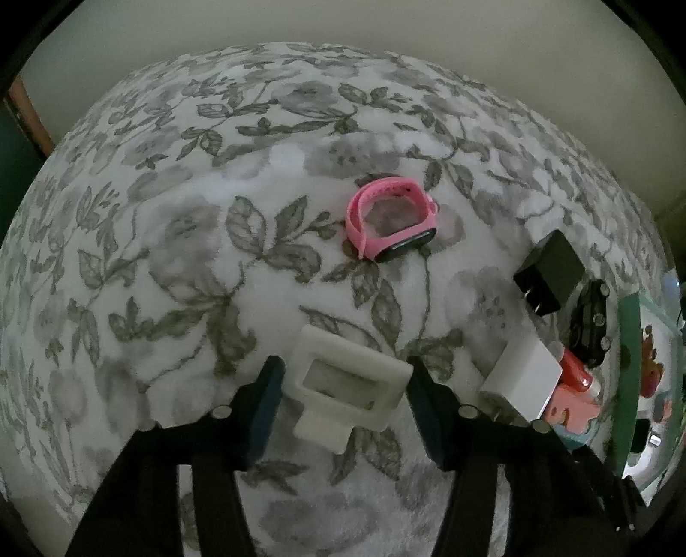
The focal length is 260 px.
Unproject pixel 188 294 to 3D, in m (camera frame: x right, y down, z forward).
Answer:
(-0.093, 0.000, 0.141)

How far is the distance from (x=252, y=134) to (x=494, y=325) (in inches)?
9.39

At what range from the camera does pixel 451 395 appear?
8.6 centimetres

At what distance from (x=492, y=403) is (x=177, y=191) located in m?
0.260

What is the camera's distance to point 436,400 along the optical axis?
0.084 m

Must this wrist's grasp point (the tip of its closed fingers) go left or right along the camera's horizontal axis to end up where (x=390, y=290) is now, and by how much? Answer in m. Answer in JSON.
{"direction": "right", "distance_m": 0.028}

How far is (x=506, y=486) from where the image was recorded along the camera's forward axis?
11.5 cm

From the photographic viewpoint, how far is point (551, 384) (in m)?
0.113

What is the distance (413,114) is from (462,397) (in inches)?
9.76

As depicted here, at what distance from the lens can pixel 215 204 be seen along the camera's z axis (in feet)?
0.525

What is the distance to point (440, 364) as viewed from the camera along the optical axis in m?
0.140

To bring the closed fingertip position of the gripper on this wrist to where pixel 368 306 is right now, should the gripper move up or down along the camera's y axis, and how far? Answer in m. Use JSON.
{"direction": "up", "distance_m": 0.028}

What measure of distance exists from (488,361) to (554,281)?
2.84 inches

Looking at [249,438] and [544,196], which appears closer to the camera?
[249,438]

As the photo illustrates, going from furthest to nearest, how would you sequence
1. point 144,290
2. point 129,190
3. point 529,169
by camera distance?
point 529,169
point 129,190
point 144,290

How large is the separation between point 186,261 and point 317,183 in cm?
10.3

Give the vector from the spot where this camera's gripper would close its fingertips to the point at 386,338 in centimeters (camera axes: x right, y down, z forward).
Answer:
(2.5, -1.0, 1.2)

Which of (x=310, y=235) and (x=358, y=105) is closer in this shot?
(x=310, y=235)

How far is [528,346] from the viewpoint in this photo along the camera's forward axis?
12.0 centimetres

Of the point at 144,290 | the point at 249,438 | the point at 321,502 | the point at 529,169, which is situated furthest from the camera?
the point at 529,169

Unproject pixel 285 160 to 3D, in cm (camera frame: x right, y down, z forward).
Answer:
(-4.0, -9.6, 16.8)

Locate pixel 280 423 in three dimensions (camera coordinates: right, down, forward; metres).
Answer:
(-0.032, 0.068, 0.125)

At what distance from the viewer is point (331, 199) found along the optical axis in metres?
0.168

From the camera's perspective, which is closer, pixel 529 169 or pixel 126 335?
pixel 126 335

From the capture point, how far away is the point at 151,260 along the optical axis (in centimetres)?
14.5

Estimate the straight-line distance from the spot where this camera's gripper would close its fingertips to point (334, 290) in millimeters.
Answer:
42

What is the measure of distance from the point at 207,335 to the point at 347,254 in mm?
95
